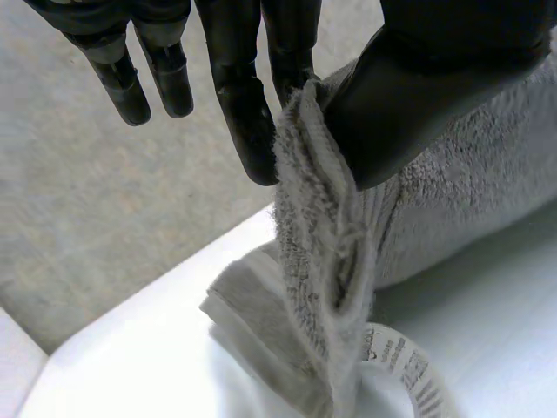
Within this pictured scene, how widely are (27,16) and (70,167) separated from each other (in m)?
0.237

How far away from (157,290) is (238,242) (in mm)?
165

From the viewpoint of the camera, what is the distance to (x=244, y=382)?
327 mm

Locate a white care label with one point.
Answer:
[405,361]

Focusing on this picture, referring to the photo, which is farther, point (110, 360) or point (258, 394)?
point (110, 360)

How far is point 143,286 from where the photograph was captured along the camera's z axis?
2.118 feet

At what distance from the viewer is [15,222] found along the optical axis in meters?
0.561

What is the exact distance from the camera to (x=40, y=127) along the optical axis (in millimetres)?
557

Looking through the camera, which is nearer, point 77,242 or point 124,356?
point 124,356

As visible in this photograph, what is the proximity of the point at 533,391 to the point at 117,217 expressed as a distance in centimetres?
61.5

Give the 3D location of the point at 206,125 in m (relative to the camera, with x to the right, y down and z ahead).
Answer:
(-0.139, -0.164, 0.652)

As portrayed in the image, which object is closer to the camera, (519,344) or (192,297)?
(519,344)

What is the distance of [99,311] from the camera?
0.625 metres

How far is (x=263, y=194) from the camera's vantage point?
710mm

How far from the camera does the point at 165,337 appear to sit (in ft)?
1.487

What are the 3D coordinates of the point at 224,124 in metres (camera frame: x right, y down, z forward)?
(-0.106, -0.169, 0.664)

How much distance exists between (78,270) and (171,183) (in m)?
0.224

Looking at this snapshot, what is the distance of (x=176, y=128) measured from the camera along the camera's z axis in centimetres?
63.3
